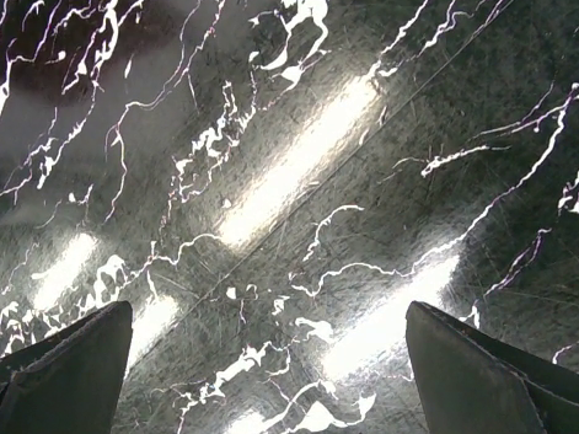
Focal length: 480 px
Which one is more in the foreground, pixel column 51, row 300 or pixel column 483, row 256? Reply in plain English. It's pixel column 483, row 256.
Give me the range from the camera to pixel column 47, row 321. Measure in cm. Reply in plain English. 34.4 centimetres.
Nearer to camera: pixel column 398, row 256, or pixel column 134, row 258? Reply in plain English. Pixel column 398, row 256 sits closer.
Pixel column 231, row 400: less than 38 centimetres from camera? yes
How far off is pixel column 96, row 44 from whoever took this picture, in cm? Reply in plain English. Around 29.2 centimetres.
